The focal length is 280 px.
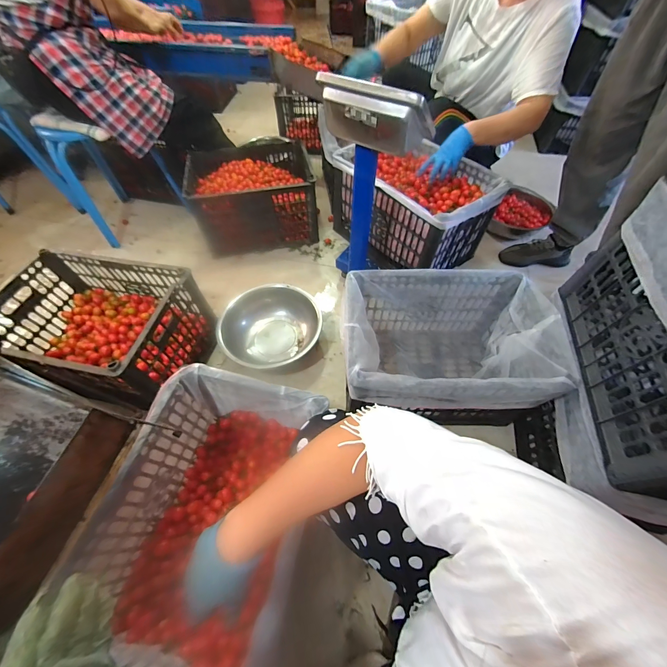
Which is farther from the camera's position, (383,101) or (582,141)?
(582,141)

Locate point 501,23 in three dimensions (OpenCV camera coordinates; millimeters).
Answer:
(517, -954, 874)

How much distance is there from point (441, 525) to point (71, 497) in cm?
48.3

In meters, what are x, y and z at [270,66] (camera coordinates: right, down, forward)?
(-0.243, -1.036, 1.103)

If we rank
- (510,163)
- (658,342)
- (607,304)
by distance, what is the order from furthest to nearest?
(510,163) > (607,304) > (658,342)

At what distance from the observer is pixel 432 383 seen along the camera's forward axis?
2.018 ft

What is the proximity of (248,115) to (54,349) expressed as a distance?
213.7cm

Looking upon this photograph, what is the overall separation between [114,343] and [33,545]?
61.2 cm

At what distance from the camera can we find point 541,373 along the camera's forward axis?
68.9cm

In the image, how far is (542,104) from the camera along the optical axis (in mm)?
815

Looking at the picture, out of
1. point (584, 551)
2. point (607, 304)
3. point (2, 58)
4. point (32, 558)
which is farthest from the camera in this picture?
point (2, 58)

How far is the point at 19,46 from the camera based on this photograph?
829 millimetres

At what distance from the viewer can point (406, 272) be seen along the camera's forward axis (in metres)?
0.777

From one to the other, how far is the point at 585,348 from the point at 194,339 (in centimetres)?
103.4

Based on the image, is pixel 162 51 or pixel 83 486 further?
pixel 162 51

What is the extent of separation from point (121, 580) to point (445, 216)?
3.556 ft

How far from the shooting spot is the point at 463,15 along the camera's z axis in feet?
3.059

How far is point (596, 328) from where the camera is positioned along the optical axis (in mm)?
643

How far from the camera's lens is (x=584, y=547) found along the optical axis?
148mm

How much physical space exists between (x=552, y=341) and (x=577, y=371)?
8.5 centimetres

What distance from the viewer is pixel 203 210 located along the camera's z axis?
3.448 feet

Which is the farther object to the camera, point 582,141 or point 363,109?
point 582,141

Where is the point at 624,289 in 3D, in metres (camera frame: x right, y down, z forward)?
(0.585, -0.087, 0.570)
